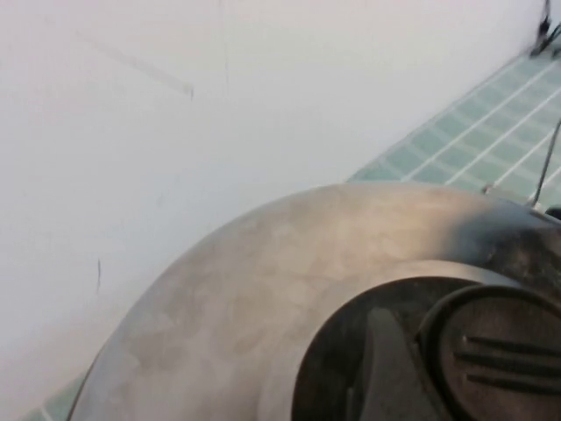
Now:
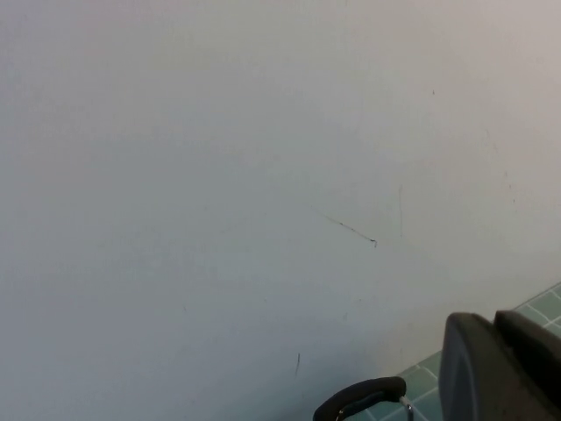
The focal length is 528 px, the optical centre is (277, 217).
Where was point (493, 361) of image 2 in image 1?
on the gripper
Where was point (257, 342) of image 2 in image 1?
[58, 251]
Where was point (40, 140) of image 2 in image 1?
out of view
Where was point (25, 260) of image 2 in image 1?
out of view
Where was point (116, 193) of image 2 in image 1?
out of view
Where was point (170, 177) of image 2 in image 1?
out of view
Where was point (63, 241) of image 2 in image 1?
out of view
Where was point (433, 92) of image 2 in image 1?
out of view
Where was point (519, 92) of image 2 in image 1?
out of view
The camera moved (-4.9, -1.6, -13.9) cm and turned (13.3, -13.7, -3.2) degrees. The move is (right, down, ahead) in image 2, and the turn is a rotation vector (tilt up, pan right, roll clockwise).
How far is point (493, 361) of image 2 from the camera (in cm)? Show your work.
Same point in image 1: it moves with the camera, so can't triangulate
Depth by eye ≈ 8.7 cm
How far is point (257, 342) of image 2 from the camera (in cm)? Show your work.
Same point in image 1: (58, 251)
Lens distortion: small
Without the rotation = (58, 251) rotated by (-13.3, 13.7, 3.2) degrees = (185, 363)
Parallax in x = 185 − 257 = -72 px
Pixels from centre = 185 − 277 = -92 px
Depth = (focal length × move right − pixels from centre × move ahead) ÷ parallax = (528 × (-4.9) − (-92) × (-13.9)) ÷ (-72) = (-2587.2 − 1278.8) ÷ (-72) = -3866 ÷ (-72) = 53.7 cm
